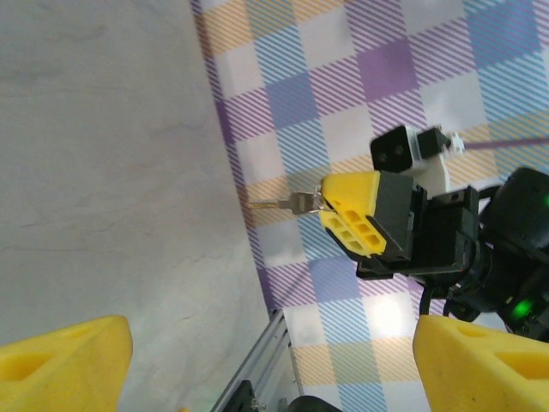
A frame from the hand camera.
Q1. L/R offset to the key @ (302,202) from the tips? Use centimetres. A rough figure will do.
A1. 2 centimetres to the right.

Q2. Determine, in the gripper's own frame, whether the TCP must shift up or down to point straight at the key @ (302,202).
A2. Down.

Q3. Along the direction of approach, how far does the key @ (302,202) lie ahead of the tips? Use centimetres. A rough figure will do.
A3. 15 centimetres.

